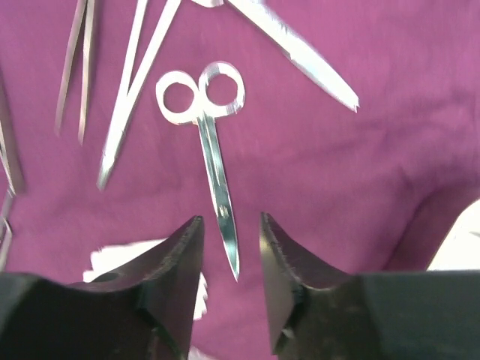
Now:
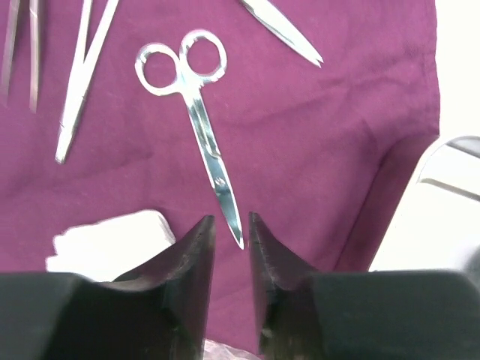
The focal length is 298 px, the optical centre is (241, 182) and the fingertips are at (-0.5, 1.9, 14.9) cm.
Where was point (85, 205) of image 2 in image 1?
[119, 227]
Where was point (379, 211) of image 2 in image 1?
[414, 258]
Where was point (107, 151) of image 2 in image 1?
[141, 180]
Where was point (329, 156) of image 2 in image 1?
[360, 199]
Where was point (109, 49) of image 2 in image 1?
[150, 85]
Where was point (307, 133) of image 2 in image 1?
[338, 175]
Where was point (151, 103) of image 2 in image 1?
[184, 137]
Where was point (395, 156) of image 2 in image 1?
[434, 204]
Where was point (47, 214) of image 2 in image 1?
[87, 233]
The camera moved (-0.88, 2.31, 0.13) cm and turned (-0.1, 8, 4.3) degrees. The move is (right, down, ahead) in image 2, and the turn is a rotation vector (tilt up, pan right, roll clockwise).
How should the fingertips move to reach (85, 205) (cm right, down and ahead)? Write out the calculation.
In image 1: (119, 227)
Lens distortion: small
Without the rotation = (119, 227) rotated by (0.1, -8, -4.3) degrees = (71, 241)
Shift in y = 241 - 205 = 36 px
Pixels from centre = 241 - 182 = 59 px
Depth = (focal length * move down - pixels from centre * move ahead) / shift = (298 * 2.31 - 59 * 0.13) / 36 = (688.38 - 7.67) / 36 = 680.71 / 36 = 18.9 cm
Right of the camera = (x - centre x) * depth / focal length = (85 - 241) * 18.9 / 298 = -9.9 cm
Down from the camera = (y - centre y) * depth / focal length = (205 - 182) * 18.9 / 298 = 1.5 cm
Offset = (right, down, depth) - fingertips = (-9.9, 1.5, 18.9) - (-0.5, 1.9, 14.9) = (-9.4, -0.4, 4.0) cm
Between the fingers? no
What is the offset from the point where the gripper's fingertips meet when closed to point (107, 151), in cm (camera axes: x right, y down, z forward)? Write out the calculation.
In image 1: (141, 180)
Lens distortion: small
Without the rotation = (141, 180) rotated by (0.1, -8, -4.3) degrees = (92, 189)
Shift in y = 189 - 151 = 38 px
Pixels from centre = 189 - 182 = 7 px
Depth = (focal length * move down - pixels from centre * move ahead) / shift = (298 * 2.31 - 7 * 0.13) / 38 = (688.38 - 0.91) / 38 = 687.47 / 38 = 18.1 cm
Right of the camera = (x - centre x) * depth / focal length = (107 - 241) * 18.1 / 298 = -8.1 cm
Down from the camera = (y - centre y) * depth / focal length = (151 - 182) * 18.1 / 298 = -1.9 cm
Offset = (right, down, depth) - fingertips = (-8.1, -1.9, 18.1) - (-0.5, 1.9, 14.9) = (-7.6, -3.8, 3.2) cm
Between the fingers? no
